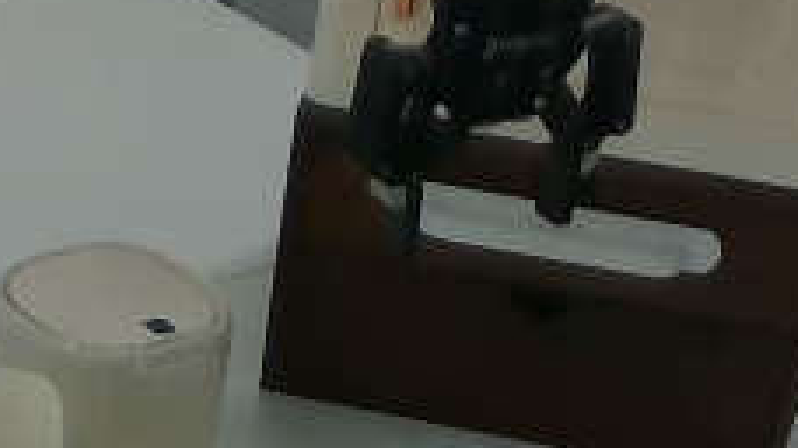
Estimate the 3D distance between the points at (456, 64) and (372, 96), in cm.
4.0
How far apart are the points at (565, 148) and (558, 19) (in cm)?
10.3
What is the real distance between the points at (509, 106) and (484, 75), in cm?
2.7
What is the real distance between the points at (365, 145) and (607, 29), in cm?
13.1
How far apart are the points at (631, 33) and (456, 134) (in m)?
0.101
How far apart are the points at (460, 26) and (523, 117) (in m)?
0.066
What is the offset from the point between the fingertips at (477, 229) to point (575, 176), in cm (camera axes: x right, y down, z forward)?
4.7, -2.5, -0.4
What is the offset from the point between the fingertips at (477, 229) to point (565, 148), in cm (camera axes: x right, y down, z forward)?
4.2, -3.9, -0.3
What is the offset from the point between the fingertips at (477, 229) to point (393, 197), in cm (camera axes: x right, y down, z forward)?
-4.5, -1.0, -4.2
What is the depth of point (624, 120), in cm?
103.1
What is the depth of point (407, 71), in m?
0.954
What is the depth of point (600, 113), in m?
1.037
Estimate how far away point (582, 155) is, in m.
1.037
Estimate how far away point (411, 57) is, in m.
0.953
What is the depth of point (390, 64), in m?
0.955
